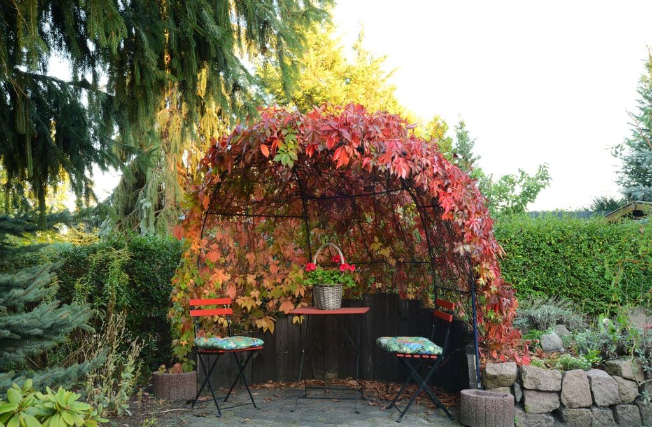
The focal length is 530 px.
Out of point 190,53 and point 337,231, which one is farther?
point 337,231

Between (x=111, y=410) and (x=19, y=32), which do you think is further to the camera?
(x=111, y=410)

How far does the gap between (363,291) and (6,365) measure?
338cm

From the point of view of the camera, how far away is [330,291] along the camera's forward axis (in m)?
4.91

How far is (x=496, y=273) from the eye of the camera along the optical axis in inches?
167

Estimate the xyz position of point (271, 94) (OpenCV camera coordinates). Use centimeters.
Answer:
(-169, -370, 1662)

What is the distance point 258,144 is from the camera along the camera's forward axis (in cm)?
421

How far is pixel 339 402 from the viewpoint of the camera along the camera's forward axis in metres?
4.75

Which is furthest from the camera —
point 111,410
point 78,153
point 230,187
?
point 230,187

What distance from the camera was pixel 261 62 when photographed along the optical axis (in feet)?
14.5

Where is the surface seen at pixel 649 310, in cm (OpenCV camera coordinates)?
(342, 103, 564)

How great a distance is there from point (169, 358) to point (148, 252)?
44.4 inches

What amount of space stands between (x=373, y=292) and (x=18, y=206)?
3.44m

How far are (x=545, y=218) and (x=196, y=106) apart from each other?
196 inches

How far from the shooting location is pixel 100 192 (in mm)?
3725

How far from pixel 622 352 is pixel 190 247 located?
3.87m

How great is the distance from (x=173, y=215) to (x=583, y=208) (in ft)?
39.4

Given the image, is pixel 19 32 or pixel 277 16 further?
pixel 277 16

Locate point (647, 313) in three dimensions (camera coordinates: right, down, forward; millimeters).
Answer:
(3361, 1047, 5578)

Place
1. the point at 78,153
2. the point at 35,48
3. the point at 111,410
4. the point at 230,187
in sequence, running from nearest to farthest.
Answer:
1. the point at 35,48
2. the point at 78,153
3. the point at 111,410
4. the point at 230,187

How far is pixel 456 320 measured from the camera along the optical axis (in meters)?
4.86

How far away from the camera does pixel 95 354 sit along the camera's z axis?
177 inches

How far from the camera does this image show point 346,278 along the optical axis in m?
5.63
